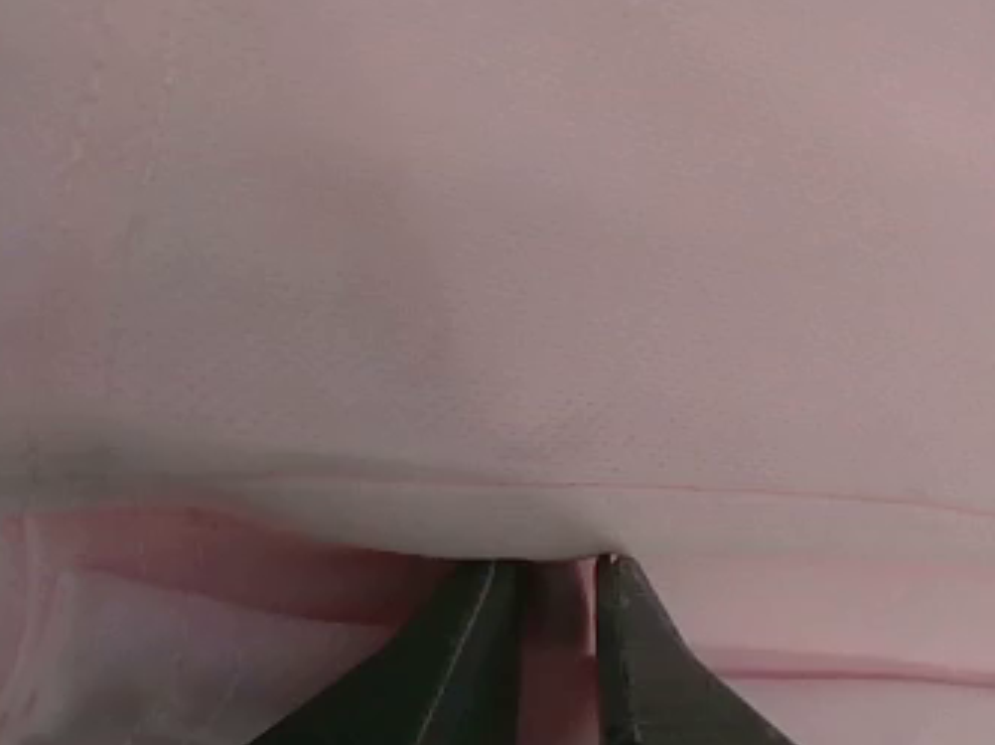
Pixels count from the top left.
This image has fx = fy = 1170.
(1) Is the pink cloth at x=707, y=120 left or right of the robot hand?
Solution: right
(2) How far in front of the tool tip does the pink cloth at x=707, y=120 sit along the approach axis, ignoring sideways offset?
Solution: 5.4 centimeters
